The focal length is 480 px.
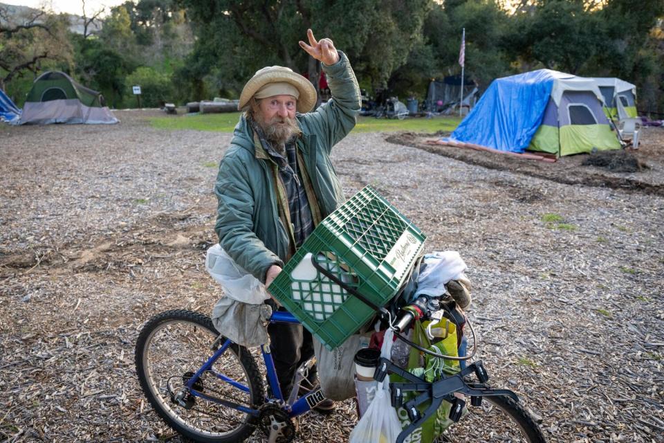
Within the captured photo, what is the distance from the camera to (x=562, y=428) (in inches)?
108

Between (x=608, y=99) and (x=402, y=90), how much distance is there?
65.8ft

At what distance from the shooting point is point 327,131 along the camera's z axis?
106 inches

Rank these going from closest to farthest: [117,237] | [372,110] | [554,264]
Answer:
1. [554,264]
2. [117,237]
3. [372,110]

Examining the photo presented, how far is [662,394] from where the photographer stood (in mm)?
2994

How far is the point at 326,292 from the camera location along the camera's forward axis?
1791mm

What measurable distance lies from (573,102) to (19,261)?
1269cm

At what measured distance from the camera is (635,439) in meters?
2.65

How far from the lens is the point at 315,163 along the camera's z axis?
8.24 ft

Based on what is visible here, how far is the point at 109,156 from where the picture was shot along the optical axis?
12156 mm

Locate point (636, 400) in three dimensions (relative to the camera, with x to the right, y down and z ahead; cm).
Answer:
(189, 111, 295)

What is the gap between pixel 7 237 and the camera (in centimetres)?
591

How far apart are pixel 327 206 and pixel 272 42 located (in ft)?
70.5

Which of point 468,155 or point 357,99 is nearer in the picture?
point 357,99

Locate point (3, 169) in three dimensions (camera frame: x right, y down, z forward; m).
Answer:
(-7.21, -1.15, 10.44)

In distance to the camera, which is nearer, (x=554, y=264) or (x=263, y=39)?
(x=554, y=264)

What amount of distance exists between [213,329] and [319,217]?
79 cm

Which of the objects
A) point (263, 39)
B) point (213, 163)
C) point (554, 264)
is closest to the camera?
point (554, 264)

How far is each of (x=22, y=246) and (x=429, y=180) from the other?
6.62 meters

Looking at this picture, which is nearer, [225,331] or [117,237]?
[225,331]

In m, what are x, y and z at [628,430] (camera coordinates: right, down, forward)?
(1.69, 1.19, 2.71)

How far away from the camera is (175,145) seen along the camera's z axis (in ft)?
47.6

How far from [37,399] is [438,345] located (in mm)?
2642
